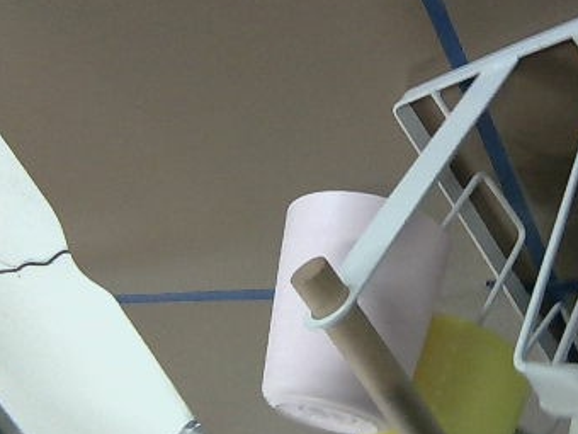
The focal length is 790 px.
[request] how far away is the spot at x=225, y=419 from the camera in this shot
a) 42.6 cm
b) 72.7 cm
[reply] b)
[request] I want to know how far the spot at x=368, y=160 is from the camera.
a) 158.9 cm
b) 84.1 cm
c) 23.6 cm
d) 44.6 cm
[reply] d)
[request] Estimate depth: the spot at x=165, y=407.
a) 168.1 cm
b) 63.7 cm
c) 103.4 cm
[reply] c)
[request] please estimate depth for the spot at x=243, y=137
a) 48.8 cm
b) 25.3 cm
[reply] a)
[request] Seen from the camera, which is farther off, the spot at x=505, y=164 or the spot at x=140, y=278?
a) the spot at x=140, y=278
b) the spot at x=505, y=164
[reply] a)
[request] What's the depth of the spot at x=308, y=65 in this frame?
a) 42.6 cm
b) 123.3 cm
c) 72.5 cm
[reply] a)
